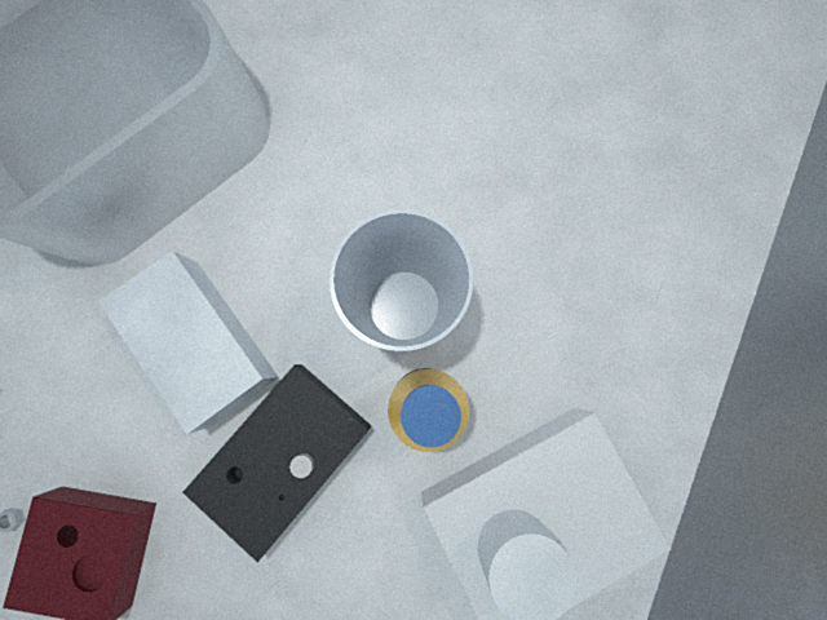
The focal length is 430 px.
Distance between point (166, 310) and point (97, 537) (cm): 14.7 cm
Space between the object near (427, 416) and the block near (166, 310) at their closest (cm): 8.2 cm
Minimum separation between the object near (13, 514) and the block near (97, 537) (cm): 1.9 cm
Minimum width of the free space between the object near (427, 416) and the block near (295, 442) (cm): 1.8 cm
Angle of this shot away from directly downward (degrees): 7°
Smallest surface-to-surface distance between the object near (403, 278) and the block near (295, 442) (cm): 5.0 cm
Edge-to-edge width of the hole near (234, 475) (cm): 1.1 cm
